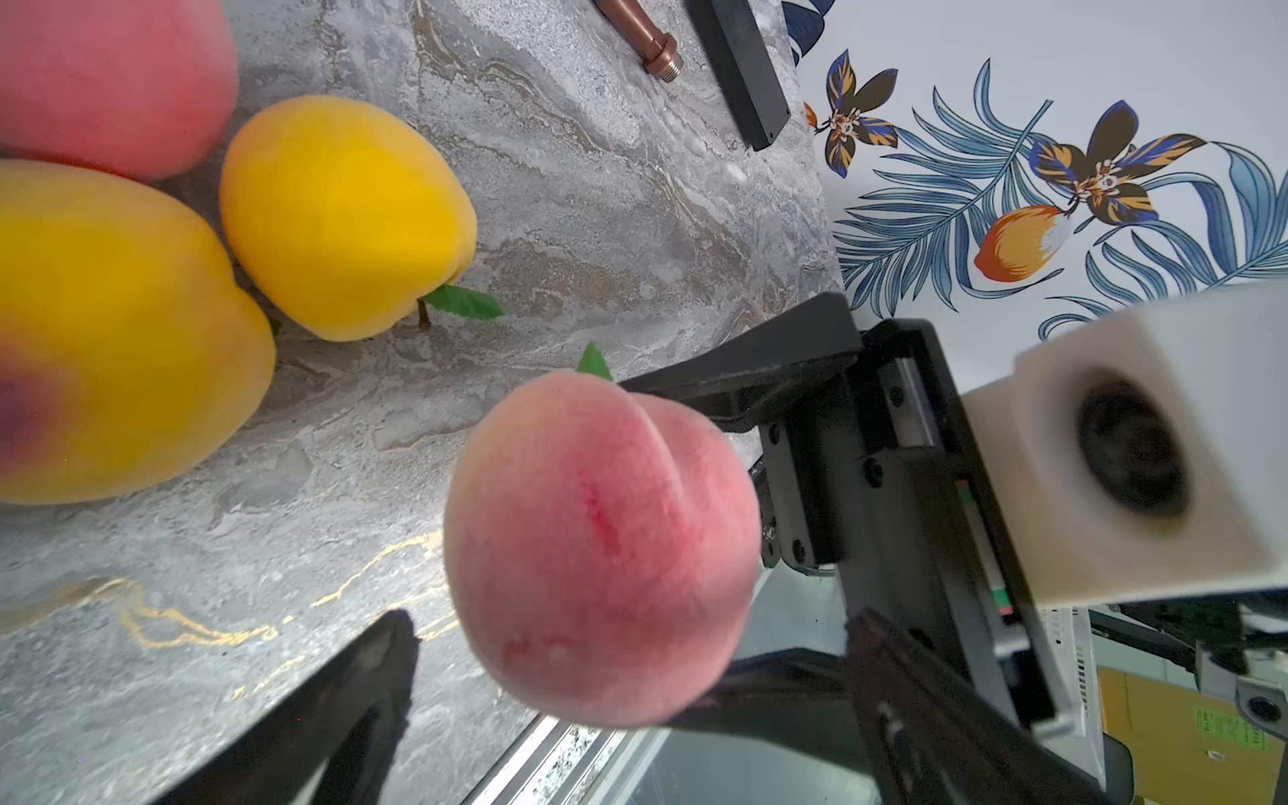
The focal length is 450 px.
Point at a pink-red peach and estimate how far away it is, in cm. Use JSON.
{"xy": [601, 532], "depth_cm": 8.1}
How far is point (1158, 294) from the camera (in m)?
0.462
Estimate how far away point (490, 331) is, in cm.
24.5
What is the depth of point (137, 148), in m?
0.128
